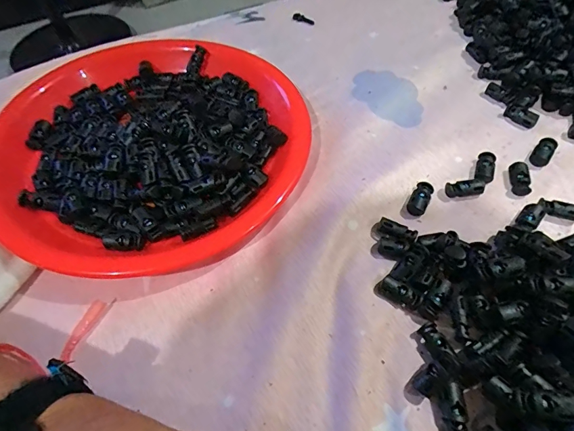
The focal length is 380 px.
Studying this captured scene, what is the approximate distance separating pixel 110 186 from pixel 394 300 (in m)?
0.226

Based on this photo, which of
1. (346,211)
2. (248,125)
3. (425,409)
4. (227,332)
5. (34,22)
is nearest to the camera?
(425,409)

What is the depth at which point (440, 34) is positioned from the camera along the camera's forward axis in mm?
416

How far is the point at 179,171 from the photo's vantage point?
28.5 centimetres

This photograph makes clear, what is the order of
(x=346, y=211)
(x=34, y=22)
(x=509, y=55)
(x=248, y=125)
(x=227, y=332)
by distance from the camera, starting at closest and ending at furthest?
(x=227, y=332)
(x=346, y=211)
(x=248, y=125)
(x=509, y=55)
(x=34, y=22)

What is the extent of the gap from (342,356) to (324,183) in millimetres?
132

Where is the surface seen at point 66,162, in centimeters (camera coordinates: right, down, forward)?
(-17.9, -4.3, 30.6)

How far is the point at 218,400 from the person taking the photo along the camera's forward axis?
0.220 meters

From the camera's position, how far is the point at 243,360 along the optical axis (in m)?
0.230

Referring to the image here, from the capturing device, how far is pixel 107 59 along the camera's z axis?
0.376 m

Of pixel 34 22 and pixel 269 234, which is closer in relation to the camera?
pixel 269 234

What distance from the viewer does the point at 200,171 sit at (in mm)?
280

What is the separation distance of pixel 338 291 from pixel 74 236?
192 millimetres

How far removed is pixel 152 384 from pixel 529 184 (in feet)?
0.994

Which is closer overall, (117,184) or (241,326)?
(241,326)

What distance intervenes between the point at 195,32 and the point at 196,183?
243mm

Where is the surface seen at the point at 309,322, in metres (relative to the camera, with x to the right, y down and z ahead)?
(0.014, 0.068, 0.240)

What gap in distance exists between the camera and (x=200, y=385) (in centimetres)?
22.4

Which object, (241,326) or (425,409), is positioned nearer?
(425,409)

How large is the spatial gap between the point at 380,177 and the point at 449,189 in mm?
55

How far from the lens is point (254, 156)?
309 millimetres

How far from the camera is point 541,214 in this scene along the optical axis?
0.272 m

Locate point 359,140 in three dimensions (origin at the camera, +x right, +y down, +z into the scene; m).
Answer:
(0.062, -0.065, 0.326)
